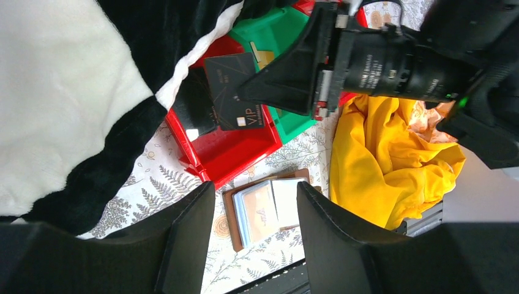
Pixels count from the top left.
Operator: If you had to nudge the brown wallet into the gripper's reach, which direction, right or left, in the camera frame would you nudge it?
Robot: left
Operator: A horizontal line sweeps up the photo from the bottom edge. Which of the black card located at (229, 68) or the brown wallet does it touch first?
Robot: the brown wallet
